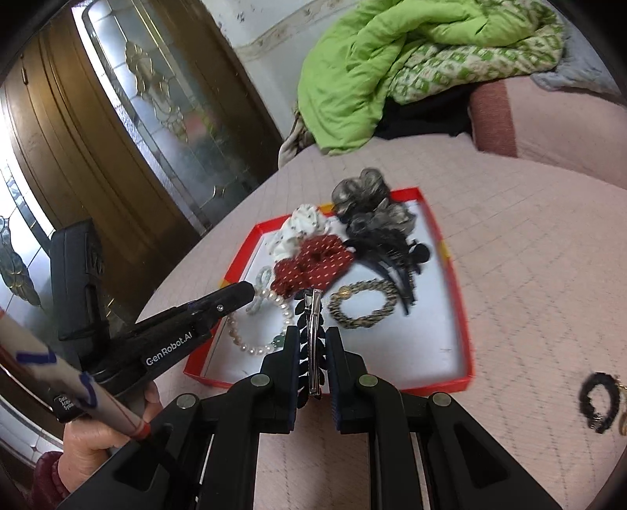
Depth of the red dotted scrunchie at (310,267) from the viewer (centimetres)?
approx. 25.1 cm
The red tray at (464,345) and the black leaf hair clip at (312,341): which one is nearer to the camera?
the black leaf hair clip
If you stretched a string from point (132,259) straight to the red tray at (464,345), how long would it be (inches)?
approx. 37.5 in
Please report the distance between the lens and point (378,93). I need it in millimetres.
approx. 482 mm
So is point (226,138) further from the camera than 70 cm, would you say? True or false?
true
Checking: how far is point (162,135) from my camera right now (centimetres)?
approx. 67.2 cm
